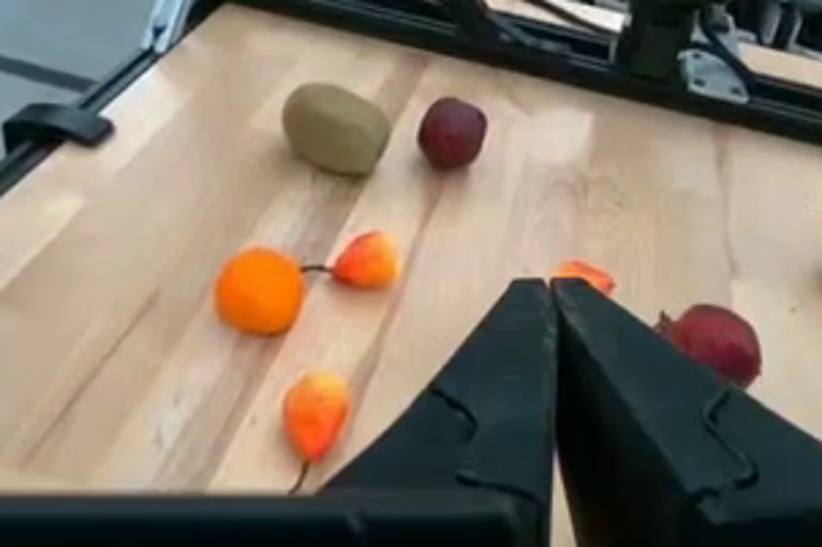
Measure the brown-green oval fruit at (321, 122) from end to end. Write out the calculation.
True size ≈ 6.9 cm
Opposite edges: (285, 104), (383, 153)
Apparent size = √((383 − 285)² + (153 − 104)²) = 110 px
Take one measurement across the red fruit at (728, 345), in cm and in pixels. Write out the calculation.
True size ≈ 4.4 cm
Opposite edges: (681, 315), (759, 364)
Apparent size = √((759 − 681)² + (364 − 315)²) = 92 px
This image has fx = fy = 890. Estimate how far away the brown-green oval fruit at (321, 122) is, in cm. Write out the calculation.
Depth = focal length × true size / apparent size = 890 × 6.9 / 110 = 55.8 cm
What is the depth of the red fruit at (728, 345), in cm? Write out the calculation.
Depth = focal length × true size / apparent size = 890 × 4.4 / 92 = 42.6 cm
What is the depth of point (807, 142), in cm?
71.4
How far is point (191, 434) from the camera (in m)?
0.382
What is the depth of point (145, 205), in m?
0.505
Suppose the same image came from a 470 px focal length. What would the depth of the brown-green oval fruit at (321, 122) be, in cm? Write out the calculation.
Depth = focal length × true size / apparent size = 470 × 6.9 / 110 = 29.5 cm
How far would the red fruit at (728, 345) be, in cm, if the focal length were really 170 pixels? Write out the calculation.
Depth = focal length × true size / apparent size = 170 × 4.4 / 92 = 8.1 cm
